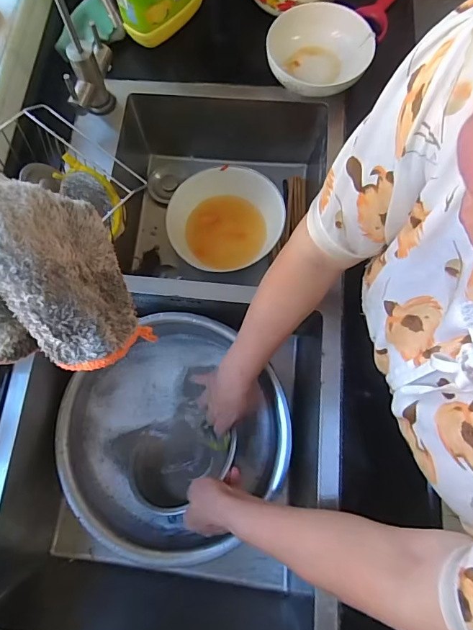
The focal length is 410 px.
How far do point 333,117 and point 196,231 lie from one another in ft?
0.99

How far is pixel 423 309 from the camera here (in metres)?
0.35

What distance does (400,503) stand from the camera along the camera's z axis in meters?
0.54

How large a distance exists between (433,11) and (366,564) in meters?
1.06

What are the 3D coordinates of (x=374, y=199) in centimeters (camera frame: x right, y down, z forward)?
(11.1, -9.6, 33.1)

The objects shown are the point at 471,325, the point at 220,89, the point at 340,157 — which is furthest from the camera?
the point at 220,89

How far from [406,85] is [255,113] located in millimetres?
425

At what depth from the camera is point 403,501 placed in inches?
21.31

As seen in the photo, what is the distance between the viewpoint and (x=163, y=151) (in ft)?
2.52

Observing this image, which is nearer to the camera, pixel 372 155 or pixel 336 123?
pixel 372 155

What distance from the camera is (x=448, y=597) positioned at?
32.8 centimetres

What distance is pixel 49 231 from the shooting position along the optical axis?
0.24 meters

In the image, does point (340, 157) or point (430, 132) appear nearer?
point (430, 132)

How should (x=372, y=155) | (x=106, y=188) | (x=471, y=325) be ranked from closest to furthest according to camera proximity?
(x=471, y=325) → (x=372, y=155) → (x=106, y=188)

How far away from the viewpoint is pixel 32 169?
0.52 meters

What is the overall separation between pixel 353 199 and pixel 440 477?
9.62 inches

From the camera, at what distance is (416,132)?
10.48 inches

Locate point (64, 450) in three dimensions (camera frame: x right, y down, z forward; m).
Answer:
(-0.258, 0.196, 0.626)

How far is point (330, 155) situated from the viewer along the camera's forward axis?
2.209ft

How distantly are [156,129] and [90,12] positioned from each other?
0.21m

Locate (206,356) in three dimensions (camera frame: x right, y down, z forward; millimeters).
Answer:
(-53, 64, 695)

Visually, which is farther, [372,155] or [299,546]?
[299,546]

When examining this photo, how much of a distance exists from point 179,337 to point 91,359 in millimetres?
457
